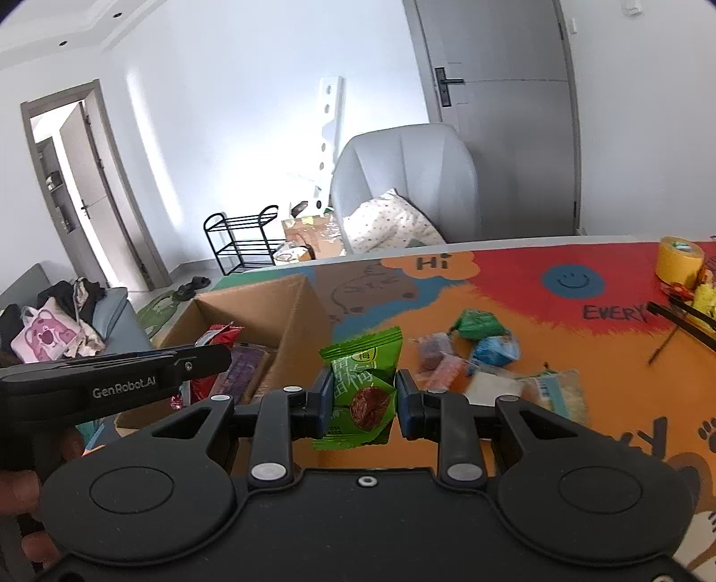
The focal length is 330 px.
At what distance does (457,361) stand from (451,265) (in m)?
0.25

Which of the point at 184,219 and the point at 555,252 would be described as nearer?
the point at 555,252

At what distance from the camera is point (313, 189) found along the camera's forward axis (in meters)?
1.95

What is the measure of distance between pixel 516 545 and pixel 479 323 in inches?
12.27

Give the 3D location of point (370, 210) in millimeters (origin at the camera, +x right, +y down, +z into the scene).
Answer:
(10, -258, 993)

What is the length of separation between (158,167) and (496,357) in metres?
2.90

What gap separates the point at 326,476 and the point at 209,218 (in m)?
2.58

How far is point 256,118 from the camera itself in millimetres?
1871

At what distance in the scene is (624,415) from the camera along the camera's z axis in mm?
225

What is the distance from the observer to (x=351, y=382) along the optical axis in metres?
0.13

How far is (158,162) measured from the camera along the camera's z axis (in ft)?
7.23

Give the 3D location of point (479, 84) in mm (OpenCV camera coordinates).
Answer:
(618, -1162, 1501)

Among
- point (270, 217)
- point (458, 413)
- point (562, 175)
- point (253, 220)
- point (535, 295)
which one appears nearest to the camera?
point (458, 413)

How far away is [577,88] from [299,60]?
1.61 m

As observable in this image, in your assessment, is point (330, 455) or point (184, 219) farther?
point (184, 219)

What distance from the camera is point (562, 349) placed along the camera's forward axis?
31.4 cm

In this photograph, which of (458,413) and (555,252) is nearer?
(458,413)

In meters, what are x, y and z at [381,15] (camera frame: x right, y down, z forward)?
(0.080, -1.558, 1.374)

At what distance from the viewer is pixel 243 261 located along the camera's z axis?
8.357 ft

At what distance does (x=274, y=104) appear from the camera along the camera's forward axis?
1.80 m

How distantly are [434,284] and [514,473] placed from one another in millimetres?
432

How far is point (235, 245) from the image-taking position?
96.08 inches

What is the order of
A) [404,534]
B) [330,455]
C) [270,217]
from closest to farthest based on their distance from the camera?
1. [404,534]
2. [330,455]
3. [270,217]
